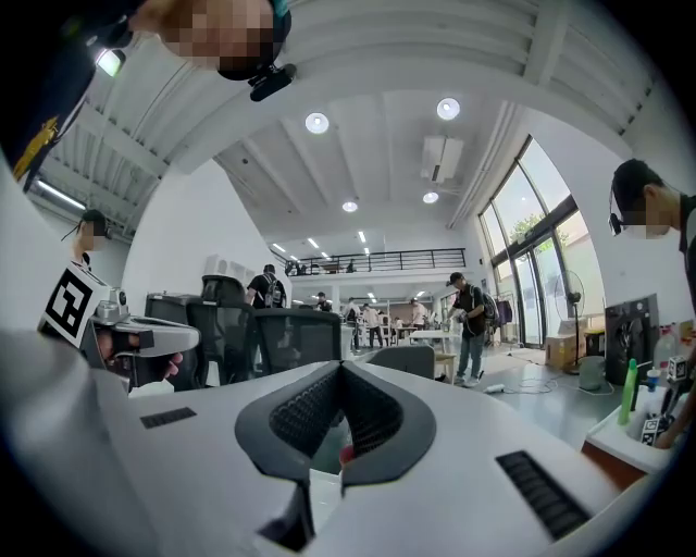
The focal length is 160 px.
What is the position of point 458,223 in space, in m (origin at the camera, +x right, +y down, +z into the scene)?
(4.146, -2.035, 5.229)

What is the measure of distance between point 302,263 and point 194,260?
4.709 meters

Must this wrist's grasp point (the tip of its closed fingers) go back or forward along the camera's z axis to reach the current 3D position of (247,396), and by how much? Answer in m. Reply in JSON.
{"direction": "back", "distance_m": 0.048}

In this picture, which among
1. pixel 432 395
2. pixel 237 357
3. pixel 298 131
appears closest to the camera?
pixel 432 395

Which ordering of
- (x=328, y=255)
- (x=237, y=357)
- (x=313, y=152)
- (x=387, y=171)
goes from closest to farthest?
(x=237, y=357) → (x=313, y=152) → (x=387, y=171) → (x=328, y=255)

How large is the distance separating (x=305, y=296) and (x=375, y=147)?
5.454 metres

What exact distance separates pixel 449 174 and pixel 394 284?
3.860m

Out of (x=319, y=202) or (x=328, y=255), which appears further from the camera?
(x=328, y=255)

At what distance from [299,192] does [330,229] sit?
1.699 metres

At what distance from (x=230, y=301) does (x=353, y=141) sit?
15.479 ft

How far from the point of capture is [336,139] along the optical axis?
3558 mm

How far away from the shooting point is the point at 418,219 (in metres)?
5.509

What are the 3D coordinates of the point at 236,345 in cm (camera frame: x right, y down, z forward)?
(-65.0, 39.7, 83.4)

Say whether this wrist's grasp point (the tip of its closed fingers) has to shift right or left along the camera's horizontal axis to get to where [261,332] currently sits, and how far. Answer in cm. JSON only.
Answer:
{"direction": "left", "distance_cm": 44.3}

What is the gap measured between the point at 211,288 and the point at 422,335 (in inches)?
91.58

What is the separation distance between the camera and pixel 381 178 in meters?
4.700

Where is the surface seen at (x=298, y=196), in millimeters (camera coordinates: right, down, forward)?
(-1699, -2939, 5404)

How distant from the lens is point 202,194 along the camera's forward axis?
6.439 feet

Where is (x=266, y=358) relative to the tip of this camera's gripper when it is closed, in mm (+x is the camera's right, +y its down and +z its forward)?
(-437, 396, 714)

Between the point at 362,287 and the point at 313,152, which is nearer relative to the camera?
the point at 313,152

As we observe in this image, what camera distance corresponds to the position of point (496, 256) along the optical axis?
12.387 ft

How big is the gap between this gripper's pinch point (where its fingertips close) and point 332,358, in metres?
0.738

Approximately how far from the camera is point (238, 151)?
3.426 metres

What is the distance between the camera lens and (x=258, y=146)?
3.460 m

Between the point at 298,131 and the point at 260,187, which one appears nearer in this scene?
the point at 298,131

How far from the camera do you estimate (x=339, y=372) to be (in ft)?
0.311

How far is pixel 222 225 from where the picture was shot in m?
2.406
